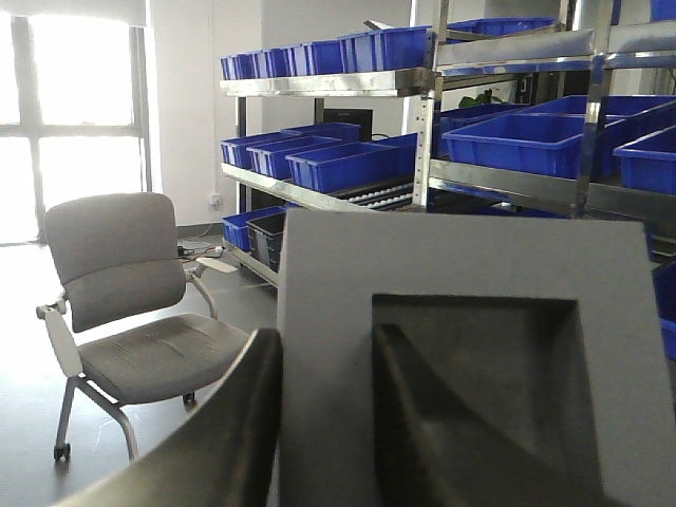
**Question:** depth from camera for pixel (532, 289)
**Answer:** 111mm from the camera.

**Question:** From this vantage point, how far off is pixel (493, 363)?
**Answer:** Depth: 118mm.

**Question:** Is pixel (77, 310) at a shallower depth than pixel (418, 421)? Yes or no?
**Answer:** No

